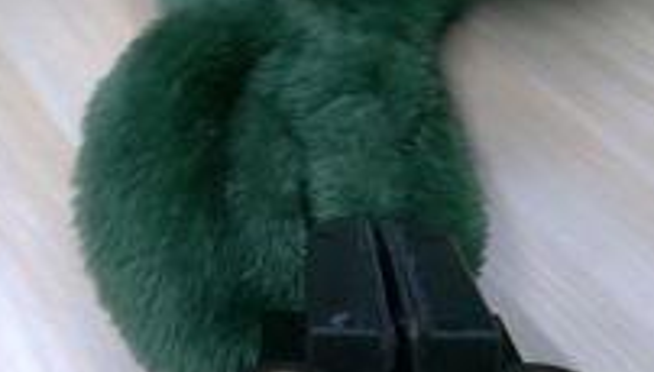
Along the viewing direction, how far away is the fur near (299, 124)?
In camera coordinates, the fur near (299, 124) has a depth of 113mm.
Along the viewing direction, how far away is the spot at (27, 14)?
In camera coordinates, the spot at (27, 14) has a depth of 162mm.
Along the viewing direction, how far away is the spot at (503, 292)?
In camera coordinates, the spot at (503, 292) has a depth of 127mm.
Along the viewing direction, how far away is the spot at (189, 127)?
In camera coordinates, the spot at (189, 127) has a depth of 104mm.
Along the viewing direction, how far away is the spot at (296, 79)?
In camera coordinates, the spot at (296, 79) has a depth of 118mm.
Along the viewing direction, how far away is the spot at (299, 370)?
In camera coordinates, the spot at (299, 370) has a depth of 70mm.
